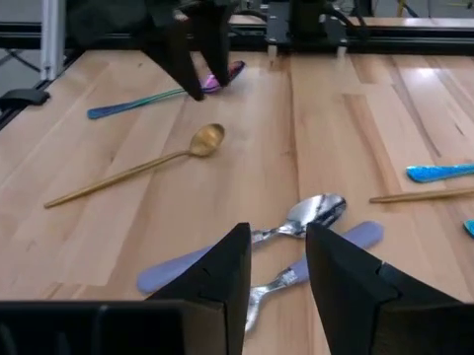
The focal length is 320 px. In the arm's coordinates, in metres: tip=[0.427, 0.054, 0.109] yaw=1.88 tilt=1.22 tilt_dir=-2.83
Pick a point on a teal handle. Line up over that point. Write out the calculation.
Teal handle: pixel (136, 102)
Where the gripper would land: below the image
Offset right in the image ≈ -0.159 m
Offset up in the image ≈ 0.300 m
Image right, in the arm's axes = (cos(yaw), sin(yaw)) = (cos(1.88), sin(1.88)) = (-0.304, 0.953)
Image up, in the arm's axes = (-sin(yaw), cos(yaw)) = (-0.953, -0.304)
Move = offset right × image right + offset up × image up = -0.159 × (-0.304, 0.953) + 0.300 × (-0.953, -0.304) = (-0.238, -0.243) m
New position = tip + move = (0.427, 0.054) + (-0.238, -0.243) = (0.189, -0.189) m
Distance to move = √((-0.238)² + (-0.243)²) = 0.340 m
Already lined up (within 0.02 m)? 0.340 ≥ 0.02, so no
